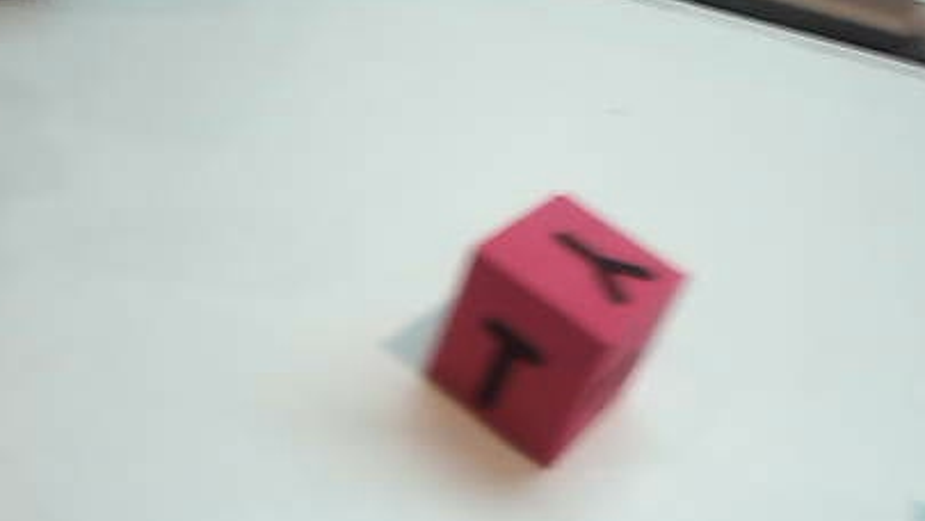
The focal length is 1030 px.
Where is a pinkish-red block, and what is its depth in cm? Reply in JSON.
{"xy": [565, 298], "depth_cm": 28.6}
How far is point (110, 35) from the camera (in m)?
0.416
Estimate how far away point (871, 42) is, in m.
0.712
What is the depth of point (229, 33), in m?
0.448
